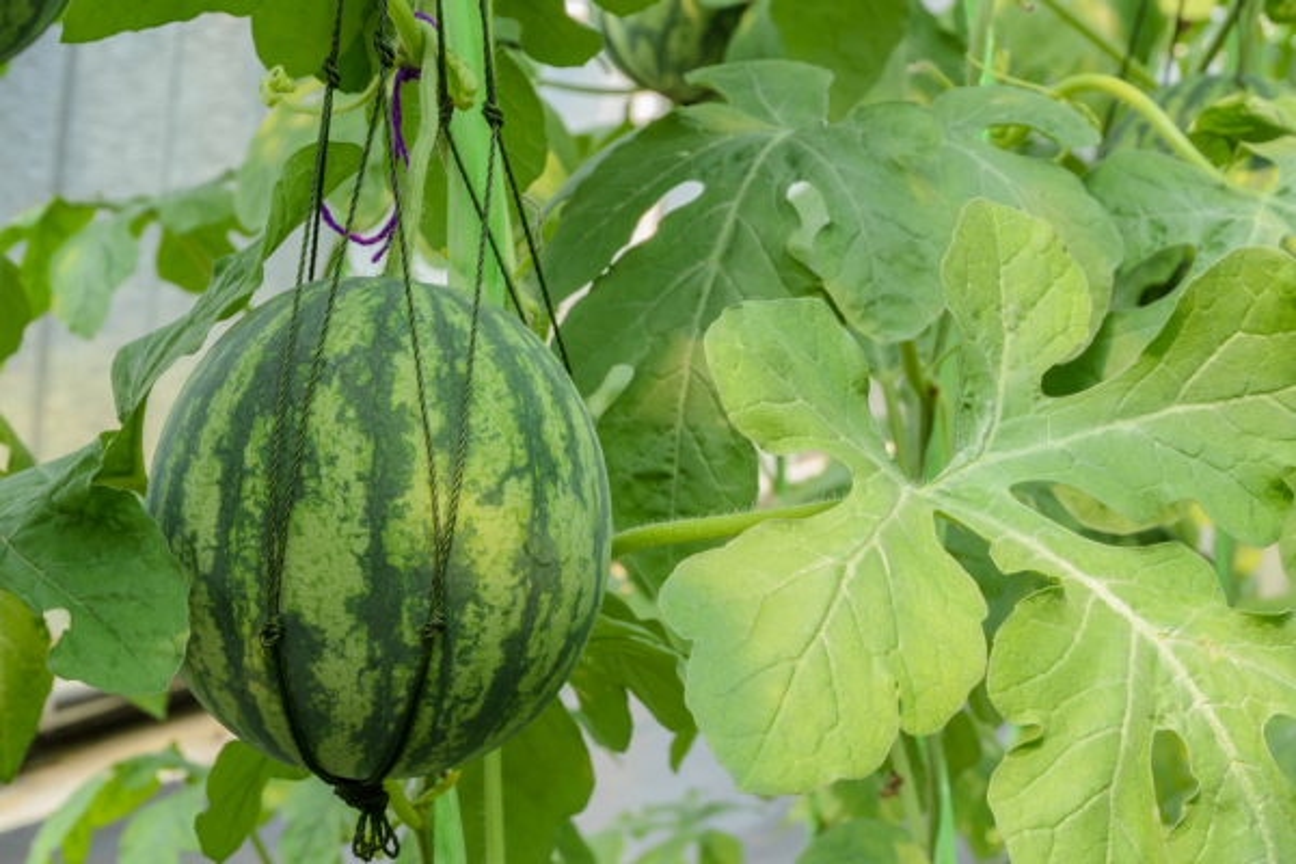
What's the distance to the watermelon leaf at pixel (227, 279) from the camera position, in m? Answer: 0.767 m
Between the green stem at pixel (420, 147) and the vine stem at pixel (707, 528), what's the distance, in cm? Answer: 20.1 cm
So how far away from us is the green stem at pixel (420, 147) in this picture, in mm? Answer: 700 mm
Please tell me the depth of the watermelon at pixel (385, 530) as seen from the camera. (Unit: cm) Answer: 63.2 cm
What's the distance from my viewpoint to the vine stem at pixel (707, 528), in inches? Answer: 29.6 in
